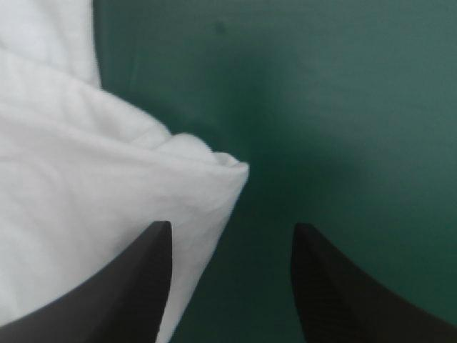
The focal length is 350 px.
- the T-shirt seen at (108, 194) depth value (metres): 0.143
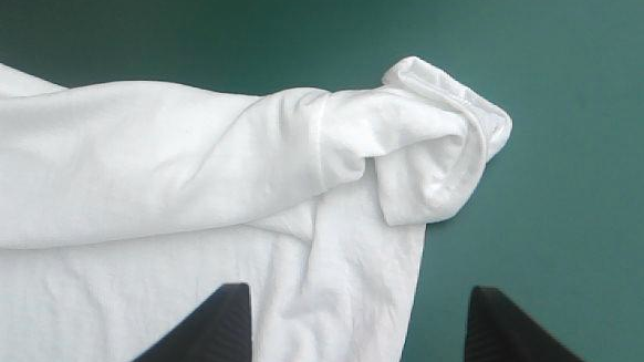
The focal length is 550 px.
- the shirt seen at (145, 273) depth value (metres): 0.351
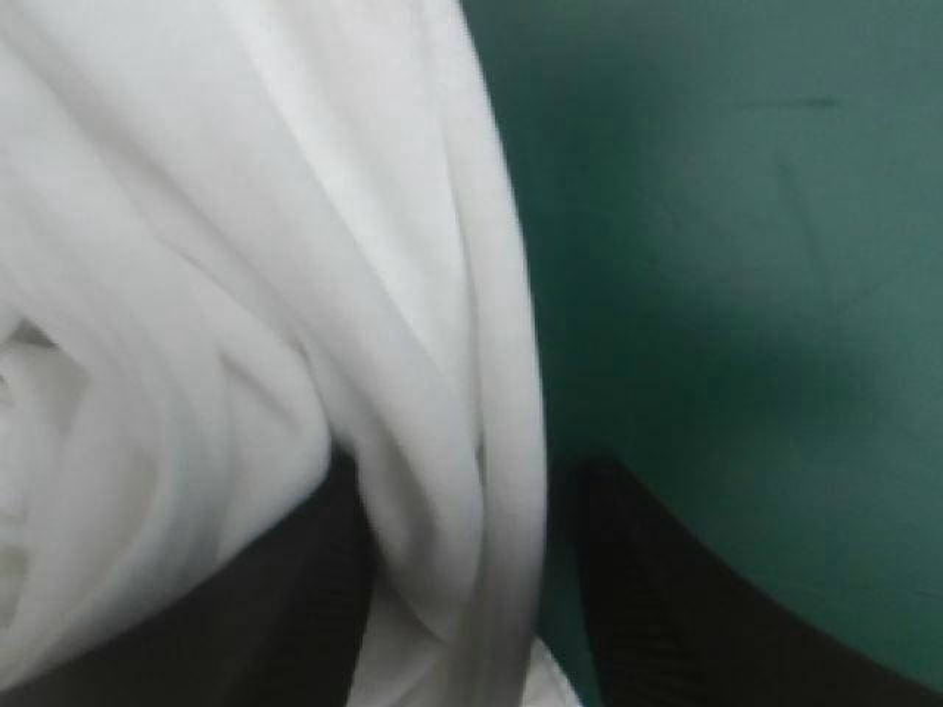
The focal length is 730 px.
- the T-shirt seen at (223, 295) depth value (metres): 0.113
